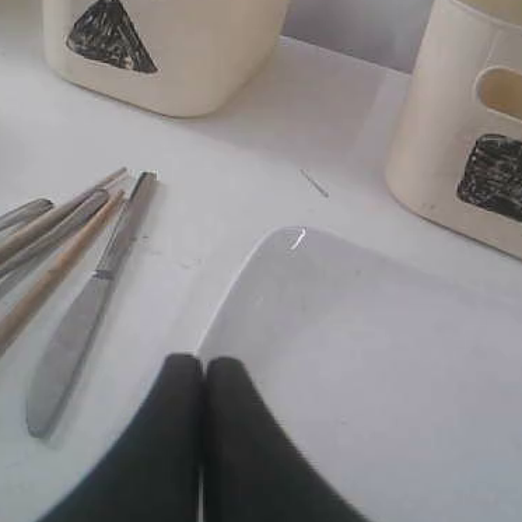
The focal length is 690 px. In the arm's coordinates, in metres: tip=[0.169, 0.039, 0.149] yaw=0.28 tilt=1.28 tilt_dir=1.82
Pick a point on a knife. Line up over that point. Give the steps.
Knife: pixel (86, 311)
Going straight down, the gripper lands: below the picture
Offset right in the picture ~ -0.041 m
Offset up in the picture ~ 0.189 m
Picture right, in the arm's axes = (cos(yaw), sin(yaw)) = (cos(0.28), sin(0.28)) = (0.961, 0.276)
Picture up, in the arm's axes = (-sin(yaw), cos(yaw)) = (-0.276, 0.961)
Move = offset right * picture right + offset up * picture up = -0.041 * (0.961, 0.276) + 0.189 * (-0.276, 0.961) = (-0.092, 0.170) m
New position = tip + move = (0.169, 0.039) + (-0.092, 0.170) = (0.077, 0.209) m
Length of the move = sqrt((-0.092)**2 + 0.170**2) = 0.193 m
Lined up before the move (within 0.02 m)? 0.193 >= 0.02, so no
